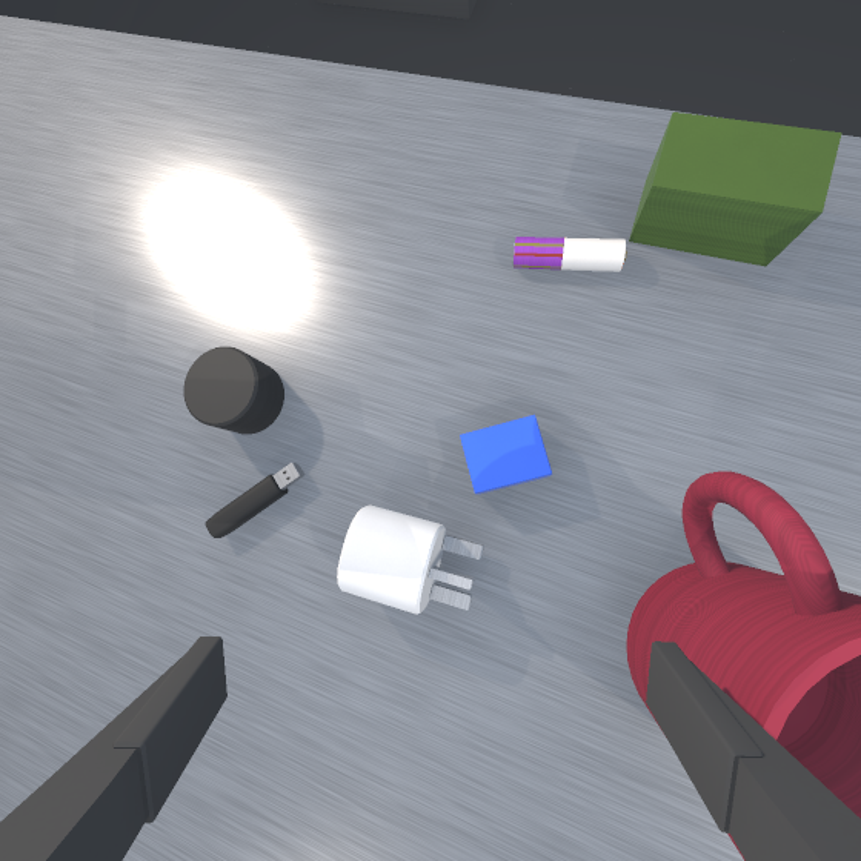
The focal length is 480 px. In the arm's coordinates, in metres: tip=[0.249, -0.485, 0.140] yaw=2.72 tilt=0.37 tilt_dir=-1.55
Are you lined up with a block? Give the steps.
Block: at (506, 455)
Spot straight below the gripper: (474, 590)
Error right in the picture ≈ 0.016 m
Error up in the picture ≈ 0.060 m
Picture right, in the arm's axes = (cos(yaw), sin(yaw)) = (cos(2.72), sin(2.72)) = (-0.912, 0.409)
Picture up, in the arm's axes = (-sin(yaw), cos(yaw)) = (-0.409, -0.912)
Move = error right × picture right + error up × picture up = 0.016 × (-0.912, 0.409) + 0.060 × (-0.409, -0.912) = (-0.039, -0.048) m
New position = tip + move = (0.249, -0.485) + (-0.039, -0.048) = (0.210, -0.533) m
Distance to move = √((-0.039)² + (-0.048)²) = 0.062 m
Lined up (within 0.02 m)? 0.062 ≥ 0.02, so no
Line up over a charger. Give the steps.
Charger: at (402, 561)
Spot straight below the gripper: (474, 590)
Error right in the picture ≈ -0.025 m
Error up in the picture ≈ 0.016 m
Picture right, in the arm's axes = (cos(yaw), sin(yaw)) = (cos(2.72), sin(2.72)) = (-0.912, 0.409)
Picture up, in the arm's axes = (-sin(yaw), cos(yaw)) = (-0.409, -0.912)
Move = error right × picture right + error up × picture up = -0.025 × (-0.912, 0.409) + 0.016 × (-0.409, -0.912) = (0.016, -0.025) m
New position = tip + move = (0.249, -0.485) + (0.016, -0.025) = (0.265, -0.510) m
Distance to move = √(0.016² + (-0.025)²) = 0.030 m
Lined up to begin with (within 0.02 m)? 0.030 ≥ 0.02, so no
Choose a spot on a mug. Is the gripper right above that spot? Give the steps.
Mug: at (764, 631)
Spot straight below the gripper: (474, 590)
Error right in the picture ≈ 0.080 m
Error up in the picture ≈ 0.009 m (measured parallel to the ground, though from here the point appears below the landing spot)
Picture right, in the arm's axes = (cos(yaw), sin(yaw)) = (cos(2.72), sin(2.72)) = (-0.912, 0.409)
Picture up, in the arm's axes = (-sin(yaw), cos(yaw)) = (-0.409, -0.912)
Move = error right × picture right + error up × picture up = 0.080 × (-0.912, 0.409) + 0.009 × (-0.409, -0.912) = (-0.077, 0.025) m
New position = tip + move = (0.249, -0.485) + (-0.077, 0.025) = (0.172, -0.460) m
Distance to move = √((-0.077)² + 0.025²) = 0.081 m
Lined up (within 0.02 m)? 0.081 ≥ 0.02, so no
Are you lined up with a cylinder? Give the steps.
Cylinder: at (232, 391)
Spot straight below the gripper: (474, 590)
Error right in the picture ≈ -0.110 m
Error up in the picture ≈ 0.091 m
Picture right, in the arm's axes = (cos(yaw), sin(yaw)) = (cos(2.72), sin(2.72)) = (-0.912, 0.409)
Picture up, in the arm's axes = (-sin(yaw), cos(yaw)) = (-0.409, -0.912)
Move = error right × picture right + error up × picture up = -0.110 × (-0.912, 0.409) + 0.091 × (-0.409, -0.912) = (0.063, -0.128) m
New position = tip + move = (0.249, -0.485) + (0.063, -0.128) = (0.312, -0.613) m
Distance to move = √(0.063² + (-0.128)²) = 0.143 m
Lined up (within 0.02 m)? 0.143 ≥ 0.02, so no
